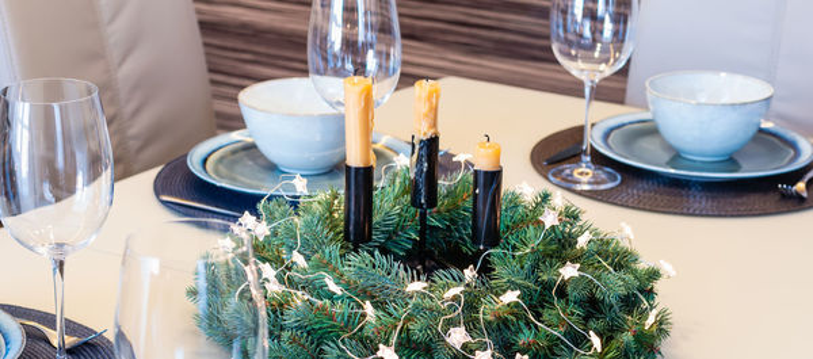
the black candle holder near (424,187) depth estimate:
1.35 m.
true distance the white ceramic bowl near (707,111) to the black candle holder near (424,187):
0.61 m.
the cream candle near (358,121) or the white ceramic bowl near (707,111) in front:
The cream candle.
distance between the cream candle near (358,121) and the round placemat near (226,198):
0.44 m.
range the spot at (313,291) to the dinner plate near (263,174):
0.48 m.
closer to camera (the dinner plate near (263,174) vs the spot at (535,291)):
The spot at (535,291).
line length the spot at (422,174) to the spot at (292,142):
0.43 m.
